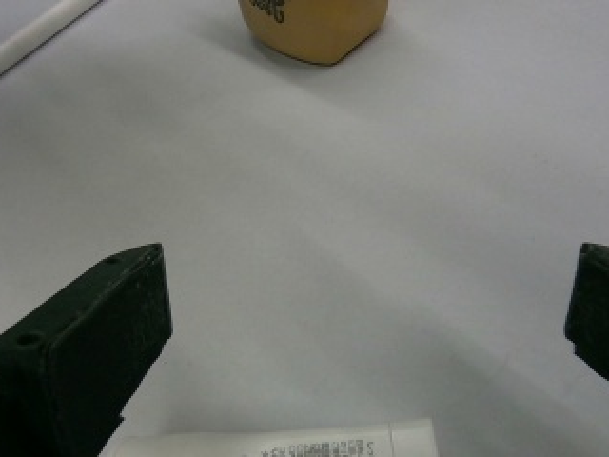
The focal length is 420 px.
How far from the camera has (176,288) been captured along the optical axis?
165 mm

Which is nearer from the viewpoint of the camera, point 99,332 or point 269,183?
point 99,332

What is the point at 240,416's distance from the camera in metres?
0.14

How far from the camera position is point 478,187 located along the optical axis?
167mm

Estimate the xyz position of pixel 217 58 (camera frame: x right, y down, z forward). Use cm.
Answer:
(-5.0, -10.0, 24.6)

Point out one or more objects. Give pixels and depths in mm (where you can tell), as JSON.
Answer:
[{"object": "cup", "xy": [316, 23], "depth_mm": 202}, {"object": "white stick-like pen", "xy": [29, 35], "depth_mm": 277}, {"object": "white labelled tube", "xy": [307, 440]}]

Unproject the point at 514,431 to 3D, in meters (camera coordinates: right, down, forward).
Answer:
(0.062, 0.060, 0.119)

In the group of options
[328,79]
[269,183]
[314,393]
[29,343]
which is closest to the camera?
[29,343]

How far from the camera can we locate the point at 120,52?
0.27 meters

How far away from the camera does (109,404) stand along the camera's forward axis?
0.238ft

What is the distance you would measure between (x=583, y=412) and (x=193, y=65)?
24.7 centimetres

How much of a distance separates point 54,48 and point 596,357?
0.34 m

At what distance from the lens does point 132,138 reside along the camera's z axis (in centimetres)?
21.9

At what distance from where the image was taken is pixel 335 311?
0.487ft

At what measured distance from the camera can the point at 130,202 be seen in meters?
0.19

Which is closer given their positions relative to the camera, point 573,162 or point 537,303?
point 537,303

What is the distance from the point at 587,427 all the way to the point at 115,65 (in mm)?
291
